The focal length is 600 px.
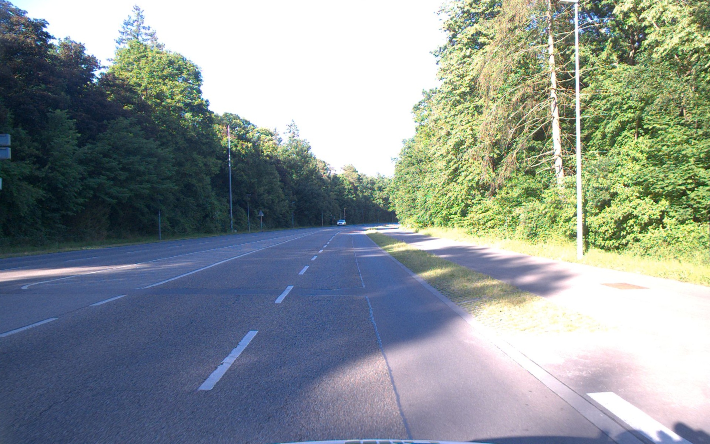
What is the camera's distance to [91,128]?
42586mm

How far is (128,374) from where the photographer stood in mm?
5974

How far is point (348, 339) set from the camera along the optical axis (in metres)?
7.91

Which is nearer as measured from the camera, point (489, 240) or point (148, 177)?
point (489, 240)

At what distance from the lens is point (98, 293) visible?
41.2ft

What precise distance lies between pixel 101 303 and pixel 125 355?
4.79 metres

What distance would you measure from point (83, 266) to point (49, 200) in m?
19.8

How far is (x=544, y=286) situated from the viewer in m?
13.8

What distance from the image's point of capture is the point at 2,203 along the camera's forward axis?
105 ft

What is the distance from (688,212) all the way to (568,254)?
5511 mm

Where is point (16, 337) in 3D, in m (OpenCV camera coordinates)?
(-4.58, 1.50, 7.94)

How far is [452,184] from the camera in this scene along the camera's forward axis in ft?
148

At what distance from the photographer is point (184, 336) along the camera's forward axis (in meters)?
8.02

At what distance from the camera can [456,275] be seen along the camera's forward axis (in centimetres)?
1666

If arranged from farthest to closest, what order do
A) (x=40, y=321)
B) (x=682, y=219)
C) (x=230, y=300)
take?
(x=682, y=219) > (x=230, y=300) > (x=40, y=321)

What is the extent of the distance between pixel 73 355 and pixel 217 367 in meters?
1.82

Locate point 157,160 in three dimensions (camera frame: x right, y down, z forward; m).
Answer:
(-16.13, -4.34, 47.33)

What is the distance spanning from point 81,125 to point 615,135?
117ft

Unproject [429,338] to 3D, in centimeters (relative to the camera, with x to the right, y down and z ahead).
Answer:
(92, 154, 808)

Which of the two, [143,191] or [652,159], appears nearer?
[652,159]

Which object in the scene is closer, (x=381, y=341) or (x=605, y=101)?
(x=381, y=341)

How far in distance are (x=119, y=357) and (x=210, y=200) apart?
63.7 m

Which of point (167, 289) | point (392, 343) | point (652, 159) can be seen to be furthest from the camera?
point (652, 159)
